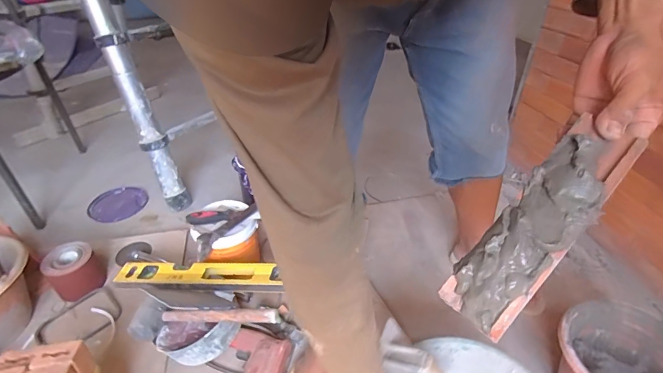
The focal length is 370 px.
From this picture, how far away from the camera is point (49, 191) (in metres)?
1.27

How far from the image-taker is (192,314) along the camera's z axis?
0.75 metres

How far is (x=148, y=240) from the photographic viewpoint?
1082 millimetres

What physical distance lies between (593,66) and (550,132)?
777 mm

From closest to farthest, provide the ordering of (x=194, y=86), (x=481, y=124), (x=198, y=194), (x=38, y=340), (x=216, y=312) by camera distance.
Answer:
(x=481, y=124) → (x=216, y=312) → (x=38, y=340) → (x=198, y=194) → (x=194, y=86)

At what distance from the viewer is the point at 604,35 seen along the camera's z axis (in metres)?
0.37

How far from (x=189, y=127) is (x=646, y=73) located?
116.5cm

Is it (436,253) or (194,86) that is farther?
(194,86)

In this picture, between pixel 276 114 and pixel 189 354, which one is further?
pixel 189 354

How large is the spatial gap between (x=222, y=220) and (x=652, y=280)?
1071 mm

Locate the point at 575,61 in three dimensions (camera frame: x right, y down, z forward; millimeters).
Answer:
(699, -357, 1072)

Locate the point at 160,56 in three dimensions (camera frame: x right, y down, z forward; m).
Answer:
(-0.917, -0.694, 2.002)

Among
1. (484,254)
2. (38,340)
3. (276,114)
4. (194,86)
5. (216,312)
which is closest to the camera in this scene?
(276,114)

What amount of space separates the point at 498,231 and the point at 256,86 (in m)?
0.23

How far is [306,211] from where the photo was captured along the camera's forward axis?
11.51 inches

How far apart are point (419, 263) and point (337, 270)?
818 millimetres

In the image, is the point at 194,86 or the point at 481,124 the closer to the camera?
the point at 481,124

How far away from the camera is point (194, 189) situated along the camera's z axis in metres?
1.29

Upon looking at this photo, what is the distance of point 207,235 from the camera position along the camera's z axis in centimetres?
84.9

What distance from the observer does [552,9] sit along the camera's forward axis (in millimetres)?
1151

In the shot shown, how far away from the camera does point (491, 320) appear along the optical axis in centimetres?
31.0

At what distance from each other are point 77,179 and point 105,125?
0.42 meters

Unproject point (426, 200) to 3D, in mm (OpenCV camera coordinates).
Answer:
(318, 47, 1245)
